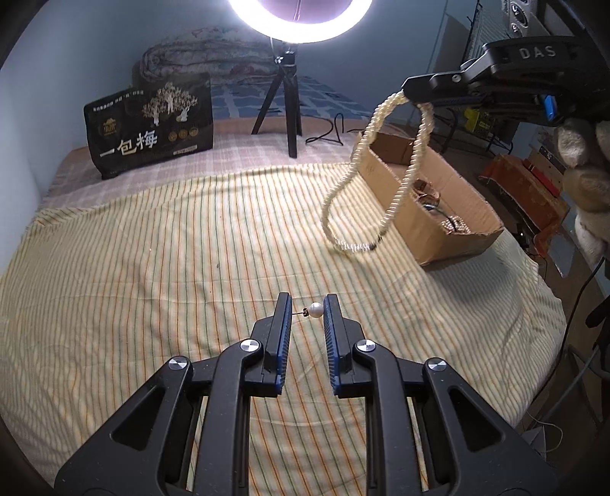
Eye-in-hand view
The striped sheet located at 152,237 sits 23.5 centimeters from the camera.
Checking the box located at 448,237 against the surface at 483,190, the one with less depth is the box located at 448,237.
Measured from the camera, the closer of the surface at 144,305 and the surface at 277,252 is the surface at 144,305.
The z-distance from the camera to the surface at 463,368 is 18.2 centimeters.
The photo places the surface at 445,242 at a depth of 23.0 centimeters.
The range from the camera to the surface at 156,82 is 25.5 centimeters.
